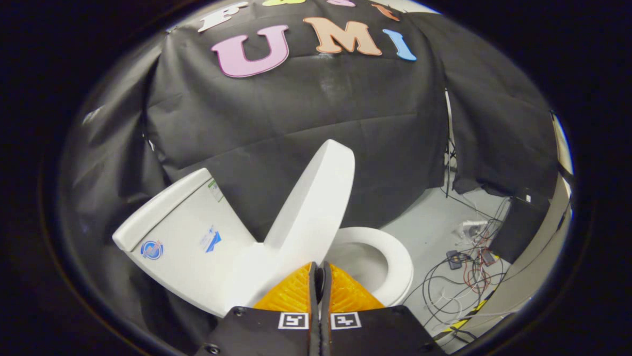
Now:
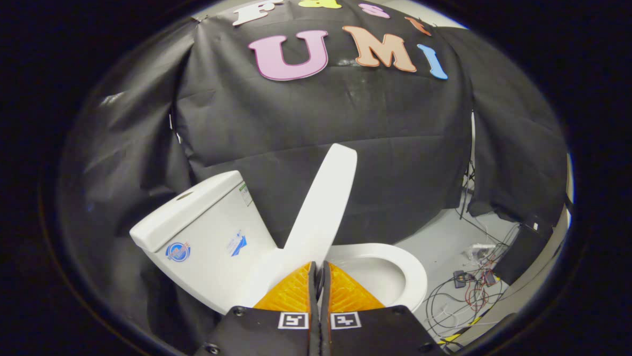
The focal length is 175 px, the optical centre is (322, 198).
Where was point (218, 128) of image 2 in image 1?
[187, 130]
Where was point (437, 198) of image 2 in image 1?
[419, 178]
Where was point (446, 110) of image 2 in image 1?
[418, 89]
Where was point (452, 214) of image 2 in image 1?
[438, 193]
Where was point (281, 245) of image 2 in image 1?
[260, 239]
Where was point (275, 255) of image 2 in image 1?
[255, 250]
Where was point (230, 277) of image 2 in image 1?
[208, 274]
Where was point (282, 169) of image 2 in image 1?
[252, 163]
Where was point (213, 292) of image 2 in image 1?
[191, 288]
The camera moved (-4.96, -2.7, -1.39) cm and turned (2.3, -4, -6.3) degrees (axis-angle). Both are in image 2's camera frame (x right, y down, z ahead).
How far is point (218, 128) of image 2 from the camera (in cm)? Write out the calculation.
Match in image 1: (187, 130)
Lens distortion: too large to triangulate
Estimated depth ≈ 51.0 cm
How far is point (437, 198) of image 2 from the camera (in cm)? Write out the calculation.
Match in image 1: (419, 178)
Lens distortion: too large to triangulate
Estimated depth ≈ 84.1 cm
